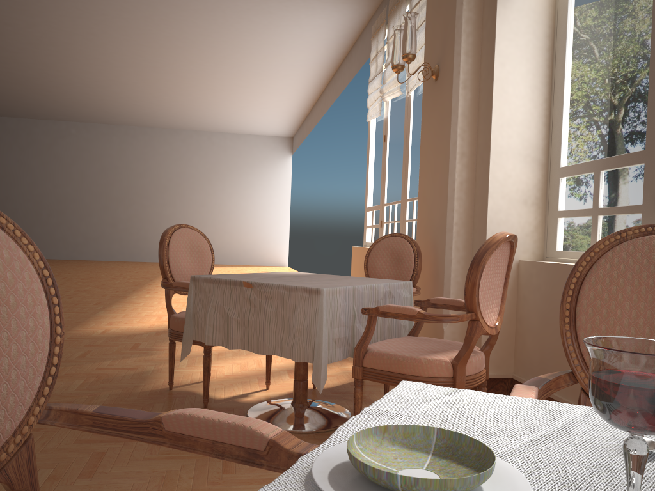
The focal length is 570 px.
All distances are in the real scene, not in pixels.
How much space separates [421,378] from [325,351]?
0.38 metres

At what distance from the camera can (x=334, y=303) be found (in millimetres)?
2299

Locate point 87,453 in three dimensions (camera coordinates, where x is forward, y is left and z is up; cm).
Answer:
(221, 94, -79)

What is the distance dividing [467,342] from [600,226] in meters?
1.09

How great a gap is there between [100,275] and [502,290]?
33.0ft

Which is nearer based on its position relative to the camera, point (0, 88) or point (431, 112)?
point (431, 112)

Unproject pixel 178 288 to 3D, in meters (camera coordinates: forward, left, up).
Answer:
(2.96, 0.78, -0.19)

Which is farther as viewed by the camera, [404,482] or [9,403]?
[9,403]

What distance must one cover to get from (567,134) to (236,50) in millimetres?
7594

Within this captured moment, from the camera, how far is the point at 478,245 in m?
3.24

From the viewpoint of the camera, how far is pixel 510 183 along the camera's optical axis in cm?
316

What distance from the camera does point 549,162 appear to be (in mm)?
3179

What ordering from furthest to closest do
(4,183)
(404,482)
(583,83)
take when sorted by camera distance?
(4,183) → (583,83) → (404,482)

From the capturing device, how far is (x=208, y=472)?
209 centimetres

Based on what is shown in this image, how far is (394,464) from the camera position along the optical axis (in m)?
0.47

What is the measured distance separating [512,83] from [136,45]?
8.05 m

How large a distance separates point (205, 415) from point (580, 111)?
278cm

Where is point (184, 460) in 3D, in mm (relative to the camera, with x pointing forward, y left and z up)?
(2182, 550, -802)

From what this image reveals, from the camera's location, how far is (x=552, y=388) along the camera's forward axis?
3.76 feet

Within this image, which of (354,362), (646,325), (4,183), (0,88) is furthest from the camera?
(4,183)

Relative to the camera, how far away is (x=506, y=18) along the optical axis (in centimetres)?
313

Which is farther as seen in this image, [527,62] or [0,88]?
[0,88]

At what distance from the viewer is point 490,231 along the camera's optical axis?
10.3 feet
